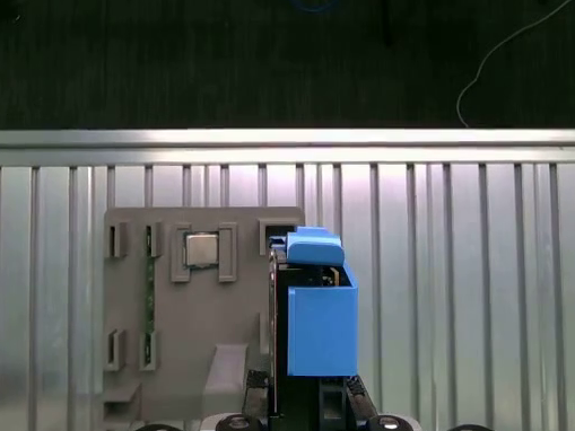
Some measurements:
Measured from the camera, the farther of the point at [42, 110] and the point at [86, 236] is the point at [42, 110].
Measured from the camera, the farther of the point at [279, 84] and the point at [23, 387] is the point at [279, 84].
Measured from the camera, the farther of the point at [334, 199] and the point at [85, 62] is the point at [85, 62].
The estimated depth of the point at [3, 97] from the camera is 124cm.
The Euclidean distance from the point at [42, 110] to the point at [23, 387] measures 101cm.
